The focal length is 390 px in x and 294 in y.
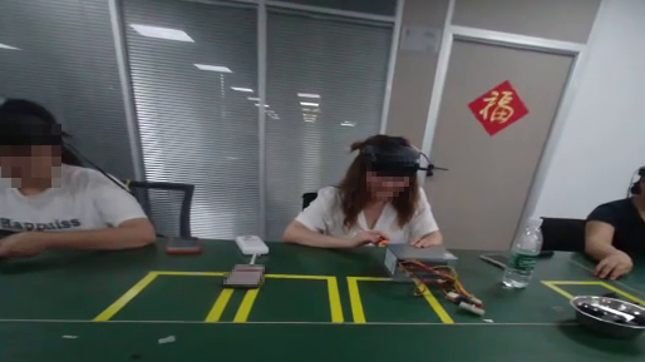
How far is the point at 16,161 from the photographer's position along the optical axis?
1.134 m

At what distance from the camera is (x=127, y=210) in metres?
1.213

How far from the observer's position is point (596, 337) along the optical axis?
23.99 inches

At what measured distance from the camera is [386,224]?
1.310m

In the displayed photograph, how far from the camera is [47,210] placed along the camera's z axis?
3.911 ft

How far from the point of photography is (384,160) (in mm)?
1186

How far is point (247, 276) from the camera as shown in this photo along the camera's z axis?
0.846m

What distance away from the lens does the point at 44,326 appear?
62.0 cm

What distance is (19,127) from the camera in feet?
3.810
